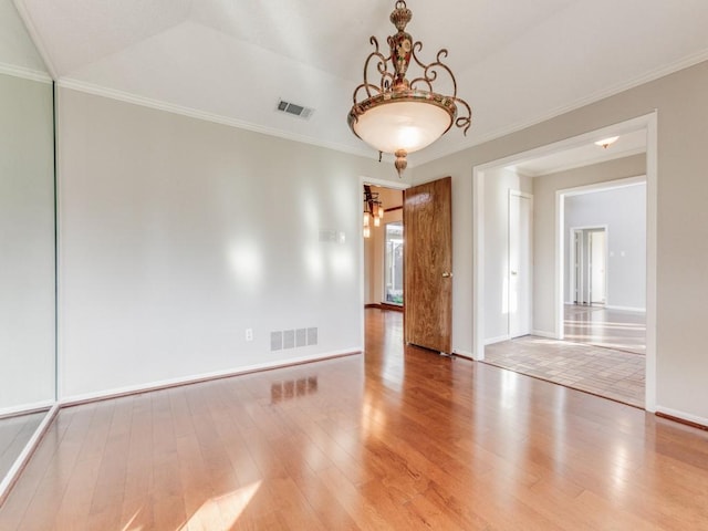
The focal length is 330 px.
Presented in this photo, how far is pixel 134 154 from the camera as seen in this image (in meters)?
2.94

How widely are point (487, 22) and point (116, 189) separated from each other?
131 inches

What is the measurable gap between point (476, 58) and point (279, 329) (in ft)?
10.9

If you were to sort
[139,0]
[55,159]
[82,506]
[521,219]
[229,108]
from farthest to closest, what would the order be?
[521,219] → [229,108] → [55,159] → [139,0] → [82,506]

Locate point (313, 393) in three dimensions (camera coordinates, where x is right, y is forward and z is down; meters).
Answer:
(-0.37, 2.99, 1.17)

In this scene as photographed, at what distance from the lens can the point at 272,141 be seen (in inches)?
145

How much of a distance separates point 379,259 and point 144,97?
6.11m

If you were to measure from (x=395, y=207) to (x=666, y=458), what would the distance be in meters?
6.44

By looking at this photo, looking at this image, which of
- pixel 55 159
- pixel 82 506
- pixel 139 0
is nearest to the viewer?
pixel 82 506

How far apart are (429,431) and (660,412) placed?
187cm

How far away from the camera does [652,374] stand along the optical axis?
2.58 metres

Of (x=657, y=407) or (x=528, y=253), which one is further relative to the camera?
(x=528, y=253)

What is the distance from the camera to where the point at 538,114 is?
3.25m

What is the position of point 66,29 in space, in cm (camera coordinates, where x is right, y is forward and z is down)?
(-200, 226, -164)

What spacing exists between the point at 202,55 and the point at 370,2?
1495 millimetres

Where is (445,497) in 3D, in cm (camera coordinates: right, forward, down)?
(46, 165, 117)

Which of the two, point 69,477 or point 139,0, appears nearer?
point 69,477

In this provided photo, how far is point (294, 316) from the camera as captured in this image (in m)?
3.84

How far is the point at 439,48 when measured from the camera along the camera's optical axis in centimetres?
271

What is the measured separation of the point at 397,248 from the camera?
834 cm

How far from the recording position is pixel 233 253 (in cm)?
343

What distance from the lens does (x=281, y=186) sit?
12.2 feet
